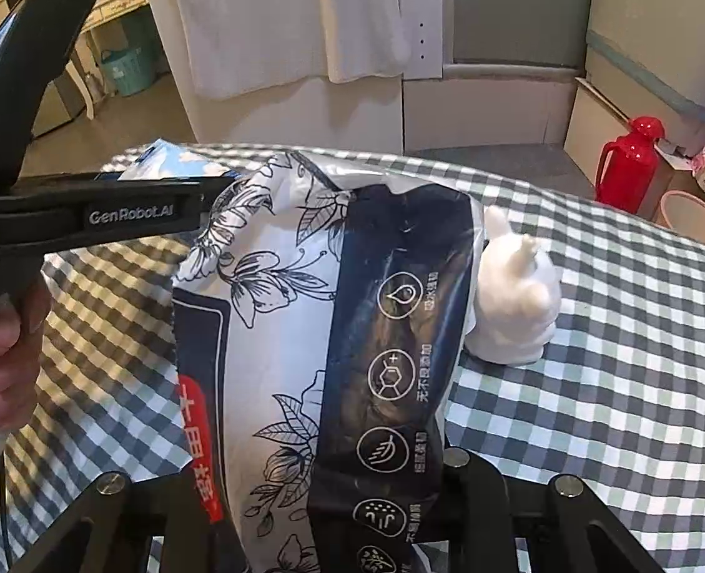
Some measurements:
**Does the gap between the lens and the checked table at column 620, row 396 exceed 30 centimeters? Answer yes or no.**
no

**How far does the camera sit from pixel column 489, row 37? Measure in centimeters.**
89.3

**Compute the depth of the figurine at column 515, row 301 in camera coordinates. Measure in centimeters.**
14.4

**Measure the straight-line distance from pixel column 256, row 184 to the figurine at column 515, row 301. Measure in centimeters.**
11.4

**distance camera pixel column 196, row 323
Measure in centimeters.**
6.5

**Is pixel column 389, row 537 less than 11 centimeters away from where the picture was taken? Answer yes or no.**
yes

